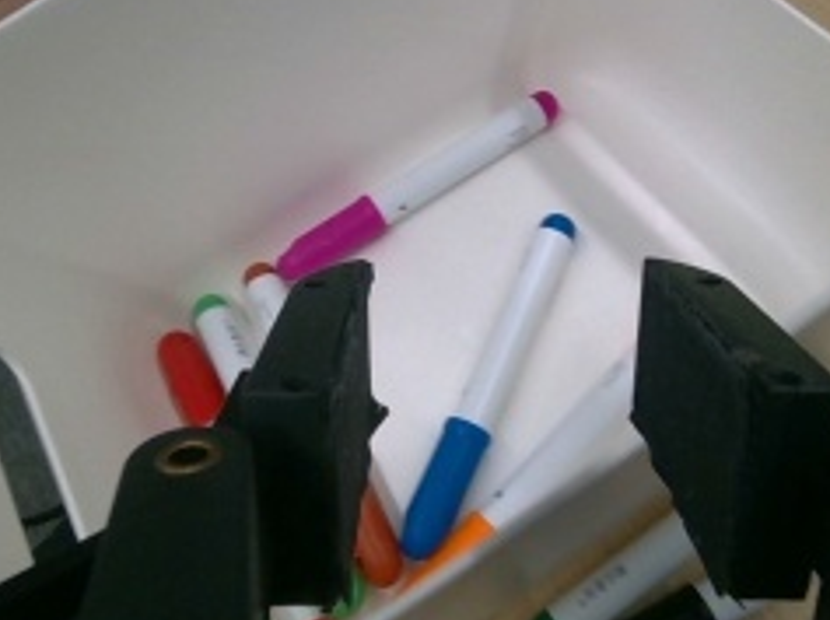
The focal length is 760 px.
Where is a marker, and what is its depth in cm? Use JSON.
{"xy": [520, 120], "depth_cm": 31.3}
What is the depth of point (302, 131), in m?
0.283
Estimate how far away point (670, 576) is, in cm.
23.6
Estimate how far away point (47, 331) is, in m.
0.239
